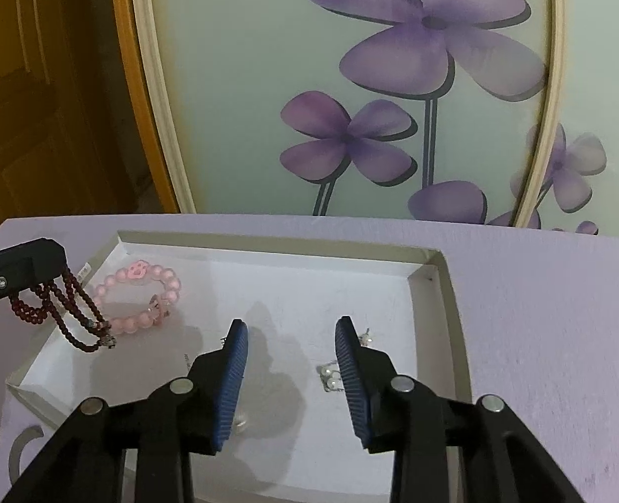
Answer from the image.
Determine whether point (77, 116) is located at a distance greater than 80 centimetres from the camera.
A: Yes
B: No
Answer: A
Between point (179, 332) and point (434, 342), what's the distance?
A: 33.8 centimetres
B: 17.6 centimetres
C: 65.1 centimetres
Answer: B
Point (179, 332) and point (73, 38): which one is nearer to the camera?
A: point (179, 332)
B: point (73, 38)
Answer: A
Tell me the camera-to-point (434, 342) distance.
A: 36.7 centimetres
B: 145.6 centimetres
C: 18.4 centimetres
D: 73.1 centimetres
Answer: C
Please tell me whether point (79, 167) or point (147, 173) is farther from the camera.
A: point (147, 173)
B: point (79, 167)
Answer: A
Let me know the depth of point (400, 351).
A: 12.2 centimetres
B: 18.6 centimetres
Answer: B
